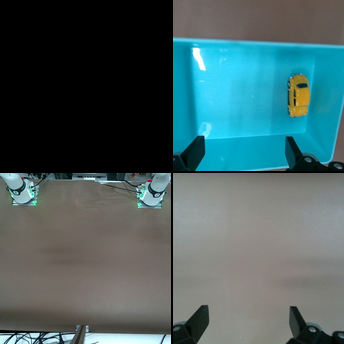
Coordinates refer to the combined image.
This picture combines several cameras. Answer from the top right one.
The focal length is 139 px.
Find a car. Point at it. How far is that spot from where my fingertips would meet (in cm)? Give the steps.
Where the fingertips would meet: at (245, 139), depth ≈ 16.4 cm
Car: at (298, 95), depth ≈ 30.1 cm
Forward = object depth − fingertip depth = 30.1 − 16.4 = 13.7 cm
Right of the fingertips ≈ 10.7 cm
Down from the fingertips ≈ -4.4 cm
Straight-line distance = √(forward² + right² + down²) = √(13.7² + 10.7² + (-4.4)²) = 17.9 cm
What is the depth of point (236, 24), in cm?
28.6
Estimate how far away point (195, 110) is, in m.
0.319
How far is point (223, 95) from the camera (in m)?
0.318
